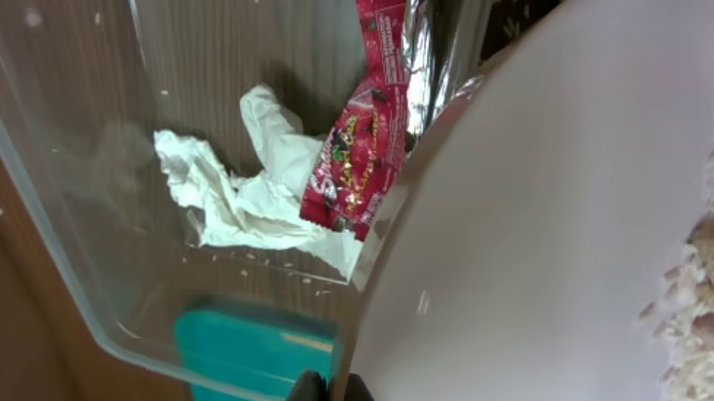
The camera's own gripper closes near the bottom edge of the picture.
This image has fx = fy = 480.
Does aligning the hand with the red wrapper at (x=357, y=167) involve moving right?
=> yes
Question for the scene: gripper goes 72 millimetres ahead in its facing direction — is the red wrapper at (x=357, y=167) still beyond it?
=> yes
